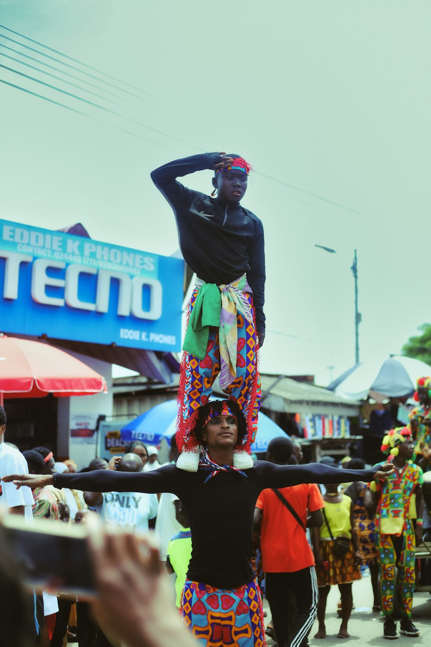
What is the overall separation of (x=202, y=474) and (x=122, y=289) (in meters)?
11.1

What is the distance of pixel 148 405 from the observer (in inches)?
736

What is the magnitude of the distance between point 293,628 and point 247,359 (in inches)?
103

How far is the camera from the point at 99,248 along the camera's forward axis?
14.7 meters

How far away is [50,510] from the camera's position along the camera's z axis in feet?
20.7

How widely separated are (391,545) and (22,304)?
846 centimetres

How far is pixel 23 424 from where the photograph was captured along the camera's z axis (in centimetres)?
1510

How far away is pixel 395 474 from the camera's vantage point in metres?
8.38

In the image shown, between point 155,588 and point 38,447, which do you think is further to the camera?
point 38,447

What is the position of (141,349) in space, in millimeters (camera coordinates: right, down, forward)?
(-1712, 604, 15805)

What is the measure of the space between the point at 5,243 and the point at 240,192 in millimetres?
9630

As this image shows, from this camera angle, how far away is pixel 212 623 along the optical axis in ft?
12.6

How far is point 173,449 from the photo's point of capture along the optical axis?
26.9 ft

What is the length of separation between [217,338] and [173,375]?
12.9 m

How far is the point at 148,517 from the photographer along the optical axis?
730cm

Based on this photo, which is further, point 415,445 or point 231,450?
point 415,445

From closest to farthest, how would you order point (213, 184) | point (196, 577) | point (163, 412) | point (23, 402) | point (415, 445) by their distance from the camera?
point (196, 577), point (213, 184), point (415, 445), point (163, 412), point (23, 402)

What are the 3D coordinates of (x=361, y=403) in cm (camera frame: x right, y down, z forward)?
(396, 216, 1853)

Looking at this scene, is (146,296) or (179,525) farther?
(146,296)

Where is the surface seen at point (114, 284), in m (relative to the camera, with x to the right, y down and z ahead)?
(-2.21, -0.85, 14.92)

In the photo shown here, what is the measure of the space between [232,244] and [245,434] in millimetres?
1261

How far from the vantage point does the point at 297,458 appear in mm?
8367

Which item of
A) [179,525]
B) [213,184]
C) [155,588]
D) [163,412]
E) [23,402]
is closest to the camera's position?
[155,588]
